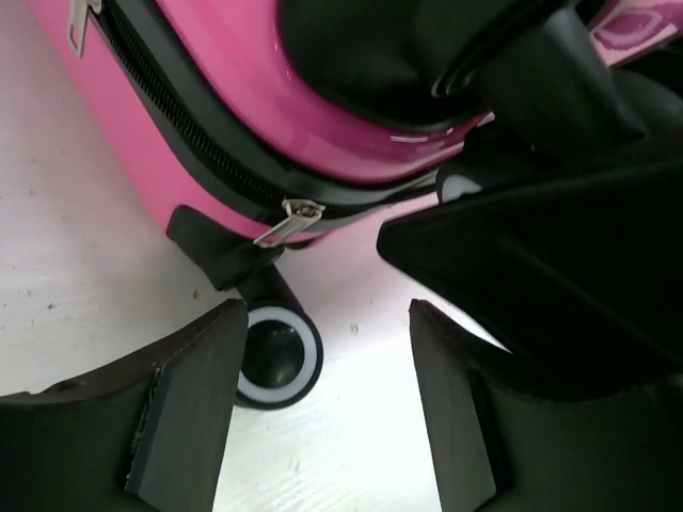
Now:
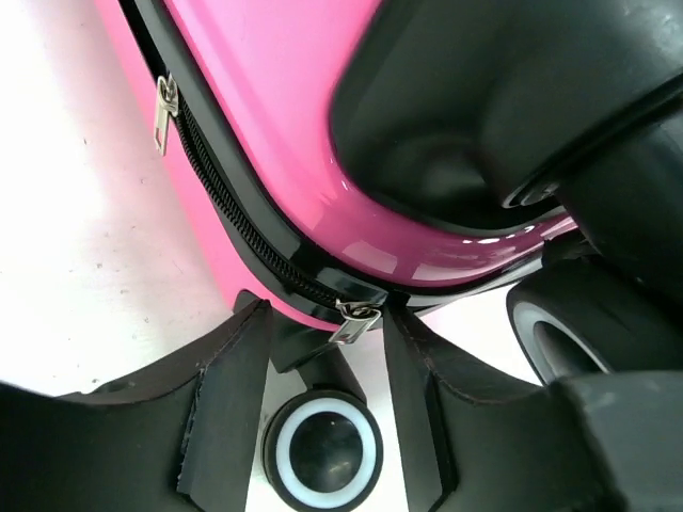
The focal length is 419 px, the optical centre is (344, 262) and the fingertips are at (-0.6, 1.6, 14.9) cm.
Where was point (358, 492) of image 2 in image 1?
[303, 385]
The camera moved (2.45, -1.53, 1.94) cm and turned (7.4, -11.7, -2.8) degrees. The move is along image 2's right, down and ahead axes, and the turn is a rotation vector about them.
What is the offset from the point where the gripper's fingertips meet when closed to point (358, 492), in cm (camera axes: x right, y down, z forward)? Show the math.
Same point in image 1: (303, 385)
Lens distortion: small
With the camera's turn undone = (303, 385) rotated by (-7.4, 11.7, 2.8) degrees = (381, 446)
Shift in y = 446 - 492 = -46 px
Pixels from centre = 446 - 262 = 184 px
Depth = (focal length · move down - pixels from centre · move ahead) / shift = (419 · (-1.53) - 184 · 1.94) / (-46) = (-641.07 - 356.96) / (-46) = -998.03 / (-46) = 21.7 cm
Right of the camera ≈ 0.7 cm
Down from the camera ≈ 12.1 cm
From the fingertips = (right, down, depth) - fingertips = (0.7, 12.1, 21.7) - (-0.6, 1.6, 14.9) = (1.3, 10.5, 6.8) cm
Would closing now pinch that exact spot? no
